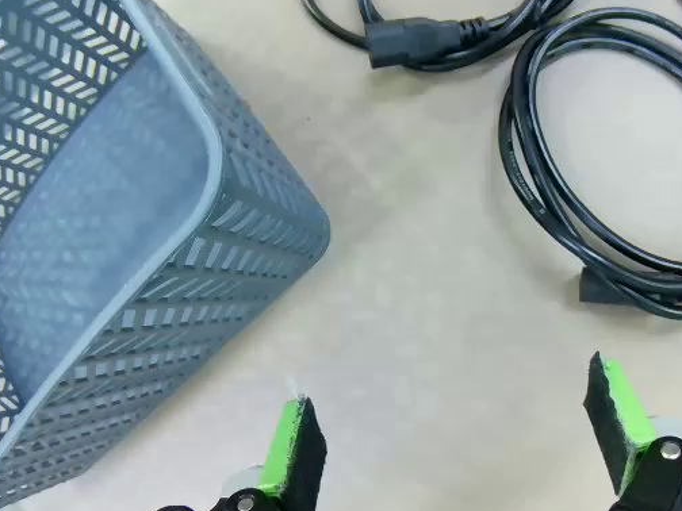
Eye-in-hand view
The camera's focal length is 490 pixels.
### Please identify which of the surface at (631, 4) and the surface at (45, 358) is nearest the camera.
surface at (631, 4)

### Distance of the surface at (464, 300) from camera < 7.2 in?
no

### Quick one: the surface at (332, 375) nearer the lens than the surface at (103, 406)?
no

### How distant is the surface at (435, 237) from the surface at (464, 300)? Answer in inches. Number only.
1.4

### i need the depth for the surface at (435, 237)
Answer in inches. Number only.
9.5

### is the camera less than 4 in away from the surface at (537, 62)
no

